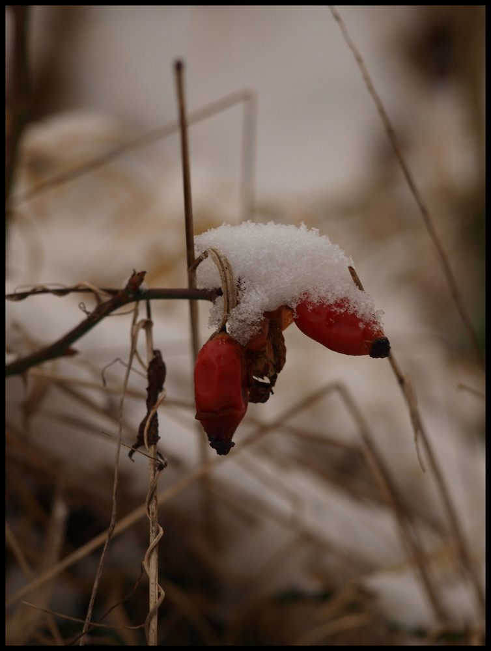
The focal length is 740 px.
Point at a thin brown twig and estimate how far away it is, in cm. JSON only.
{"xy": [414, 192], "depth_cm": 12.9}
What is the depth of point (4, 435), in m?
0.139
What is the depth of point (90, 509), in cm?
15.7
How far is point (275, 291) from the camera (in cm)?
9.5
